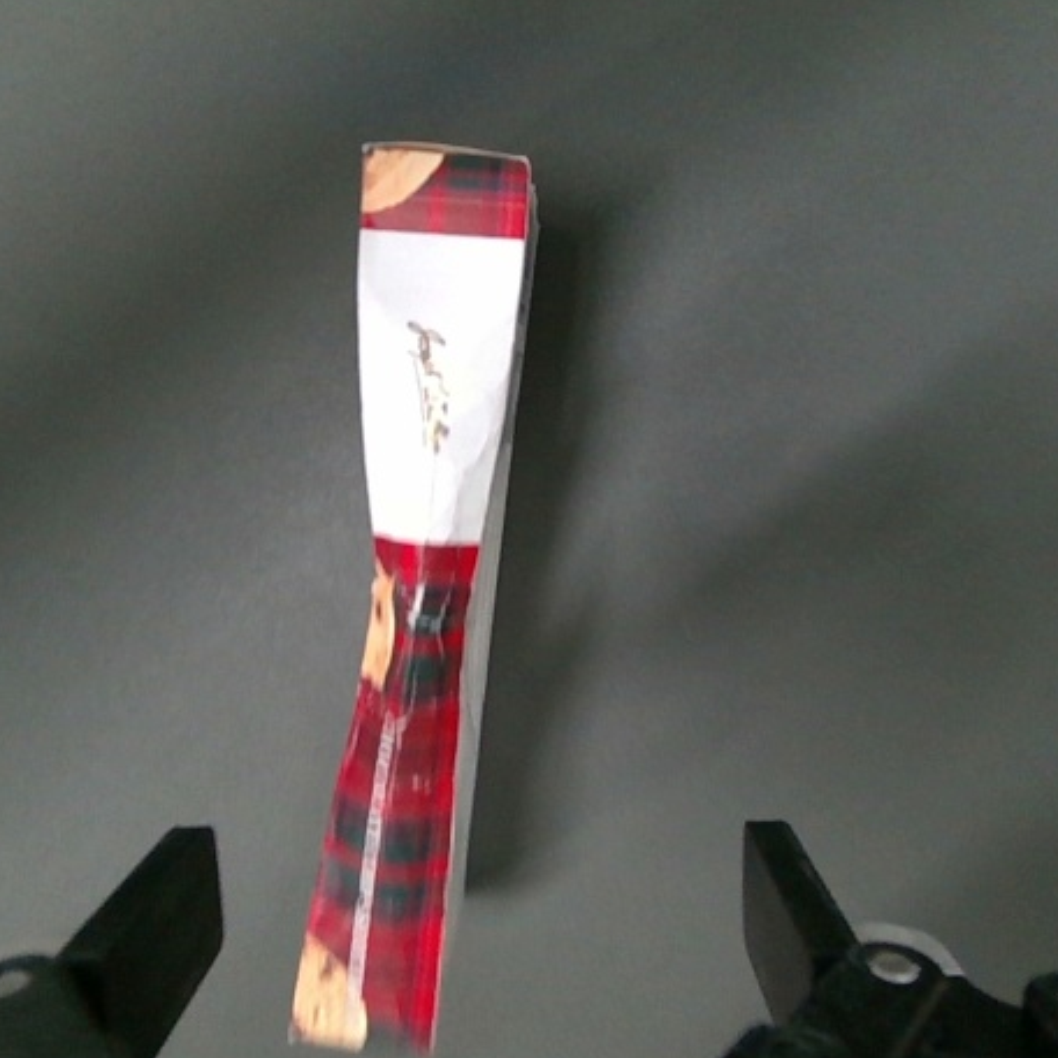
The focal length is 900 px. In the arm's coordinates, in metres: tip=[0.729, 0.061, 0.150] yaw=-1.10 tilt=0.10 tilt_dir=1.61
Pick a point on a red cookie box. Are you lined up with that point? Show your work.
Red cookie box: pixel (430, 553)
Spot straight below the gripper: (539, 642)
Offset right in the picture ≈ -0.017 m
Offset up in the picture ≈ 0.044 m
Picture right, in the arm's axes = (cos(yaw), sin(yaw)) = (cos(-1.10), sin(-1.10)) = (0.454, -0.891)
Picture up, in the arm's axes = (-sin(yaw), cos(yaw)) = (0.891, 0.454)
Move = offset right × picture right + offset up × picture up = -0.017 × (0.454, -0.891) + 0.044 × (0.891, 0.454) = (0.031, 0.035) m
Goal = tip + move = (0.729, 0.061) + (0.031, 0.035) = (0.760, 0.096) m
Length of the move = √(0.031² + 0.035²) = 0.047 m
Lined up (within 0.02 m)? 0.047 ≥ 0.02, so no
